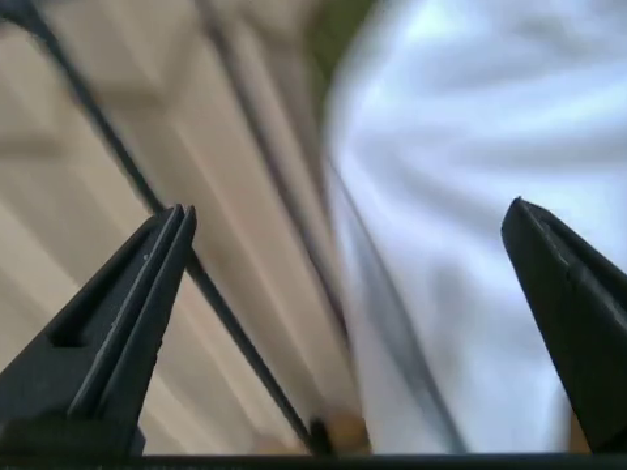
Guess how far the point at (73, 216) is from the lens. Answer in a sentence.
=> Relative to the camera, the point at (73, 216) sits at a depth of 72.8cm.
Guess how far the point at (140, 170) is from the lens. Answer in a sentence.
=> Relative to the camera, the point at (140, 170) sits at a depth of 53.2cm.
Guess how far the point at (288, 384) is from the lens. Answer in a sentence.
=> Relative to the camera, the point at (288, 384) sits at a depth of 113.1cm.
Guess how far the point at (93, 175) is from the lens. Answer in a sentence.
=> Relative to the camera, the point at (93, 175) sits at a depth of 72.3cm.
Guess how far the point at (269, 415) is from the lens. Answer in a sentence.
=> Relative to the camera, the point at (269, 415) sits at a depth of 114.7cm.
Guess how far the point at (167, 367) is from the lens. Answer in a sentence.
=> Relative to the camera, the point at (167, 367) sits at a depth of 93.5cm.
